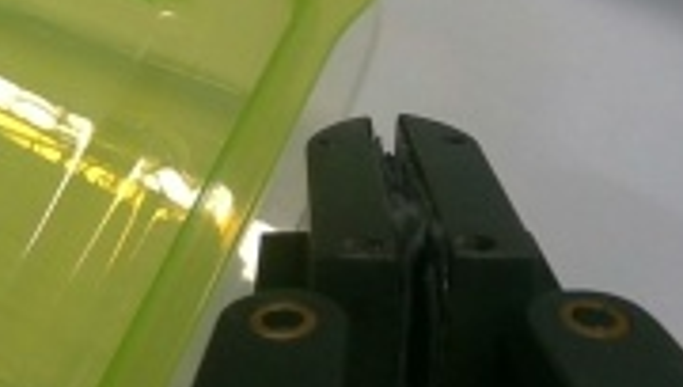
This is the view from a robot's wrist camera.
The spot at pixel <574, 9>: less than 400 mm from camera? Yes
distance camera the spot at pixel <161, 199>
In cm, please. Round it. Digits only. 16
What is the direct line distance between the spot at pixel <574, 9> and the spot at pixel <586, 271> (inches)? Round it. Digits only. 2
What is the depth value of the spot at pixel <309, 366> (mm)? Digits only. 67
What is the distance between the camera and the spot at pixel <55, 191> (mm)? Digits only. 157
